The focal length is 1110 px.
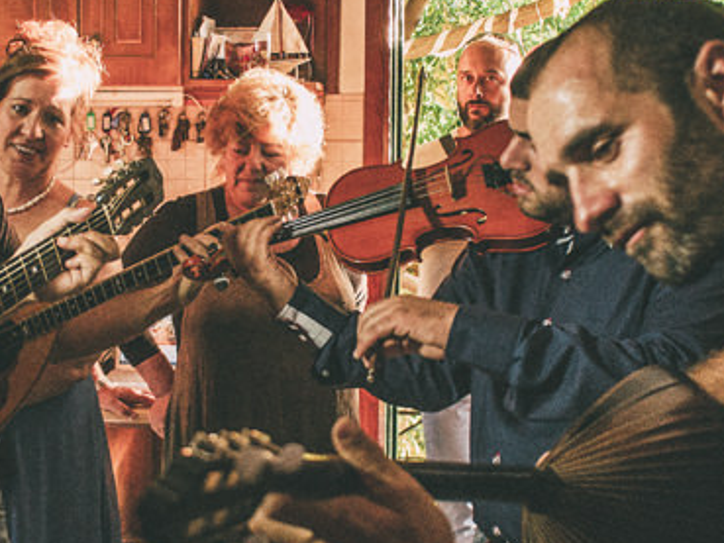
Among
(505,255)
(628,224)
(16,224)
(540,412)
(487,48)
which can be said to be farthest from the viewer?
(487,48)

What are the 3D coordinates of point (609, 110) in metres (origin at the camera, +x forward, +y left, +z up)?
(1.12, -0.24, 0.16)

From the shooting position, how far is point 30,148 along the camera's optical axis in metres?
2.58

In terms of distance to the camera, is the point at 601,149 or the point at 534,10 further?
the point at 534,10

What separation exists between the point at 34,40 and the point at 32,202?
1.30 ft

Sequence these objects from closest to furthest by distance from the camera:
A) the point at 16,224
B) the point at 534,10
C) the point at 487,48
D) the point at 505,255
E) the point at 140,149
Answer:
the point at 505,255 → the point at 16,224 → the point at 487,48 → the point at 140,149 → the point at 534,10

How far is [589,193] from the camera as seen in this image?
1141 mm

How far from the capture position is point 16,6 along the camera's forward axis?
11.9 ft

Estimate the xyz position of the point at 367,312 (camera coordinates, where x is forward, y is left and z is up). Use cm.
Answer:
(192, -1, -7)

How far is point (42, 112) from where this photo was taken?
8.40 ft

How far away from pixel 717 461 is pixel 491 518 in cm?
75

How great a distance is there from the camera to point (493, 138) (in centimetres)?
240

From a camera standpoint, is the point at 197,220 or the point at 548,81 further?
the point at 197,220

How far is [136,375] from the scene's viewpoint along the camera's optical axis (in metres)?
3.75

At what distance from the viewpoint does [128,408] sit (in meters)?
3.37

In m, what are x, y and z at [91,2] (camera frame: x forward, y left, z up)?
(3.61, 0.90, 0.89)

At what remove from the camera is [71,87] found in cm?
260

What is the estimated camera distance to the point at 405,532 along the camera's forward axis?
2.68 feet

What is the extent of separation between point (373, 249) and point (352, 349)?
524 mm

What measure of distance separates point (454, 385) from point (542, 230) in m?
0.35

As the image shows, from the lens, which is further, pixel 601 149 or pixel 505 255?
pixel 505 255

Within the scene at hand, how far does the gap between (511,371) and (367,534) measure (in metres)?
1.00

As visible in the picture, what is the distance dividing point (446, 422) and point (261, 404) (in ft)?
2.62
